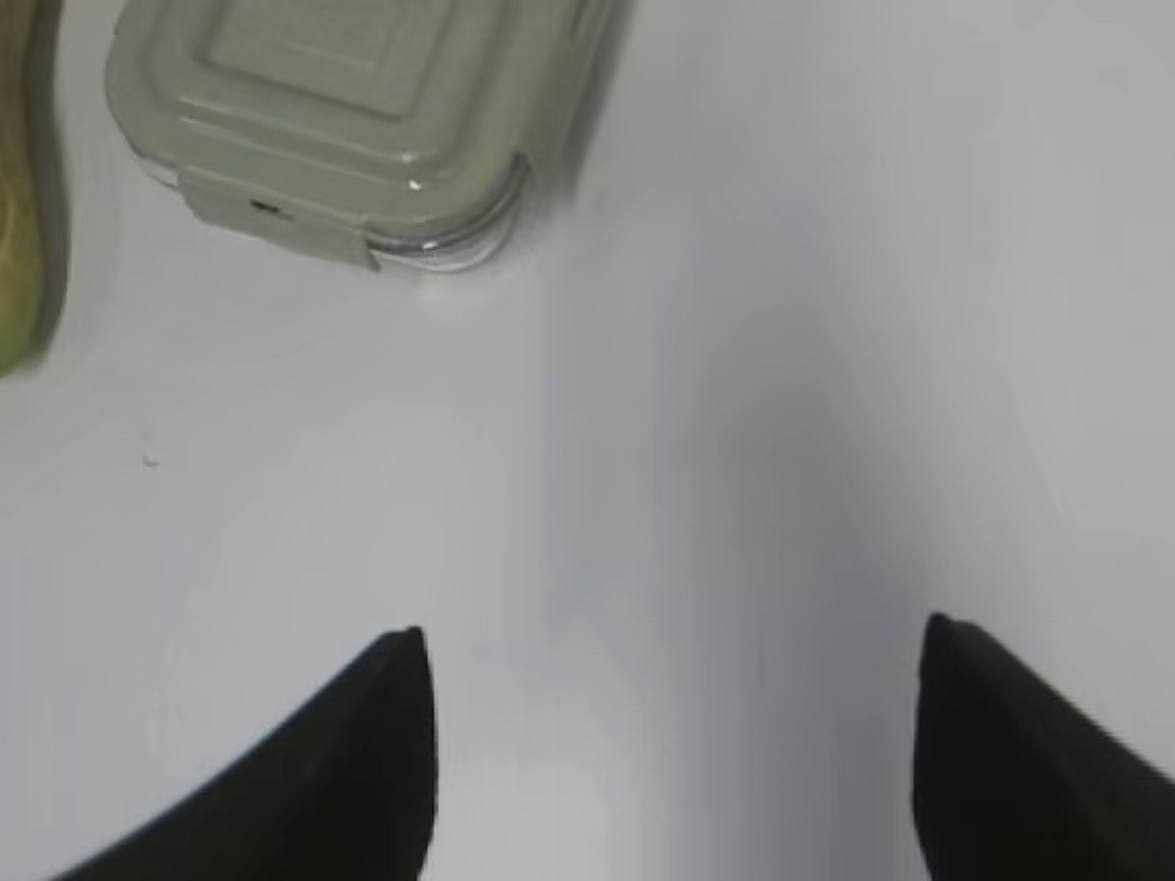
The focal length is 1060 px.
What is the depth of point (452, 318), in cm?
31.2
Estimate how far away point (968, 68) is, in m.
0.337
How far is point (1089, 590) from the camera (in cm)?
30.4
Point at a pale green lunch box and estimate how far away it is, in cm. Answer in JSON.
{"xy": [357, 130], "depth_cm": 26.0}
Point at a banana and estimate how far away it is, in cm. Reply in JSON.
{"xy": [16, 232], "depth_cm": 28.6}
